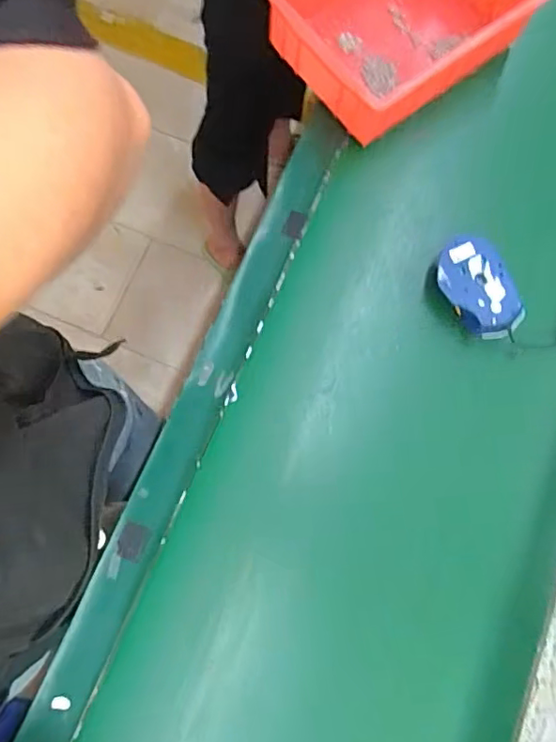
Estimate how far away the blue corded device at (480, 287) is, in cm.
62.7
